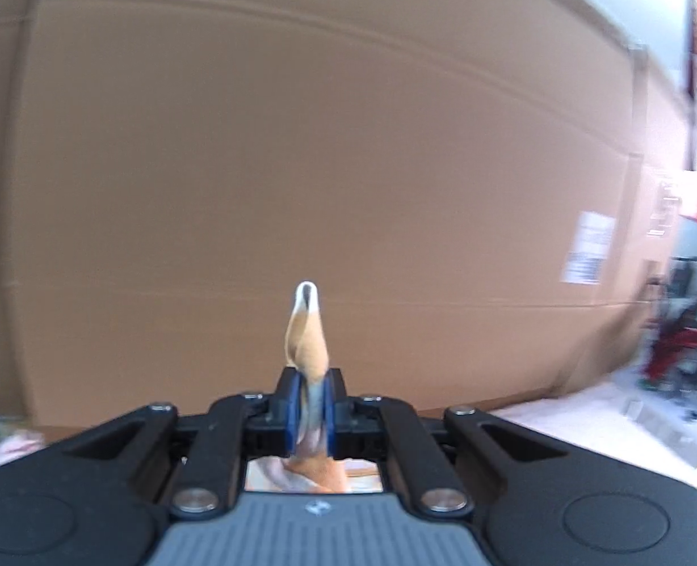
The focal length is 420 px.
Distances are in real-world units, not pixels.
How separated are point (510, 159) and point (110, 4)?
35.4 cm

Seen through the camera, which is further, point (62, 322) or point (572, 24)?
point (572, 24)

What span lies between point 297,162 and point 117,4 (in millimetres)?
173

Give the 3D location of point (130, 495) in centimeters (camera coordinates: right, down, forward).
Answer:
(-3.6, 3.6, 5.7)

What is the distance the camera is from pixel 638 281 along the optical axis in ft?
1.842

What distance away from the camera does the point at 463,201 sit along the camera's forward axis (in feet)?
1.180

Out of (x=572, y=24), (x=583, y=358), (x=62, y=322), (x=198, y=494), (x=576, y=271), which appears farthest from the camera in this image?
(x=583, y=358)

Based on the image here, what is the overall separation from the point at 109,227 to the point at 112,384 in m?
0.132

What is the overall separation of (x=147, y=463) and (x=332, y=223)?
0.264 m

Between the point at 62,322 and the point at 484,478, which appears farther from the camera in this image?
the point at 62,322

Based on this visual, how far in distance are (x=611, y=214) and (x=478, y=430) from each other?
0.498 metres

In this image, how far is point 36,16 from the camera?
6.98 inches

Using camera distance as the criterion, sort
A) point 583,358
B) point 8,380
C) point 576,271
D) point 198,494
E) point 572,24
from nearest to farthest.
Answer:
point 198,494 → point 8,380 → point 572,24 → point 576,271 → point 583,358

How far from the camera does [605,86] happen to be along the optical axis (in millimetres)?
397

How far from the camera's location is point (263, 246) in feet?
1.000

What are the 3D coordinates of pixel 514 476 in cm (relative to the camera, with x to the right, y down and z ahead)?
(3.1, 3.5, 6.8)

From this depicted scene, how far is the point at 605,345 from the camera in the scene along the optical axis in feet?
1.905

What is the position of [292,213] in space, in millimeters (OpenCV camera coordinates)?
(-41, -51, 304)

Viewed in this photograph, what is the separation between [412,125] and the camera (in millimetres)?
313

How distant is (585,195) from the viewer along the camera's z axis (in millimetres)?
427

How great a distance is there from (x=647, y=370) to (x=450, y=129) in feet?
2.002

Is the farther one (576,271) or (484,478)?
(576,271)

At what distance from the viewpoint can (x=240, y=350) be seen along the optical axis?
33.2 centimetres
